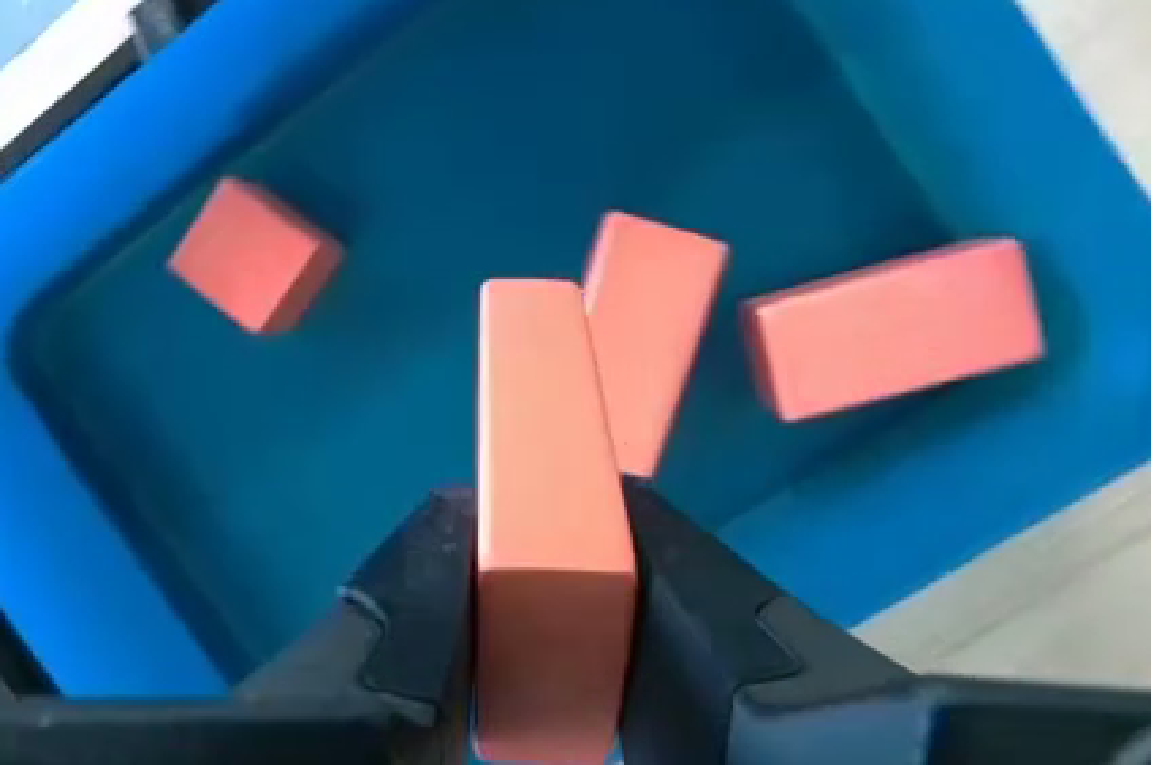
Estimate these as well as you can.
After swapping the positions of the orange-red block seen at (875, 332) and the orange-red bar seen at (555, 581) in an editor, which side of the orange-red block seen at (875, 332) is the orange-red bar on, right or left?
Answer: Right.
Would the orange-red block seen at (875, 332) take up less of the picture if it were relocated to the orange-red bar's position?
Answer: No.
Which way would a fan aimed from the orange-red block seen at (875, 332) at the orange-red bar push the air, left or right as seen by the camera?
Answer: Left.
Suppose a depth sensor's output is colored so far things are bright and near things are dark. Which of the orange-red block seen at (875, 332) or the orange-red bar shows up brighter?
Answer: The orange-red block.
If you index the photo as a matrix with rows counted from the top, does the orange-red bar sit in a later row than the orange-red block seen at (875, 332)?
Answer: Yes.
